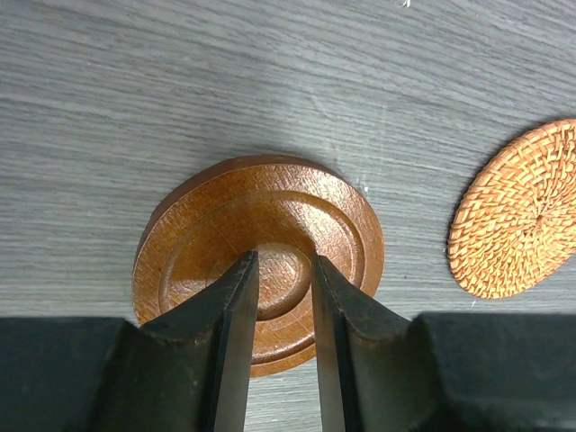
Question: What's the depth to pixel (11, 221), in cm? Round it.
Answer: 12

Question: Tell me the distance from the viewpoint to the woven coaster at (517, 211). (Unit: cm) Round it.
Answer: 18

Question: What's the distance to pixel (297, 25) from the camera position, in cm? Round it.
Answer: 12

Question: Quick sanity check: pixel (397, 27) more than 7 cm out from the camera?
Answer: Yes.

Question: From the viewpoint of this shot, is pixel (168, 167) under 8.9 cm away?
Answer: No.

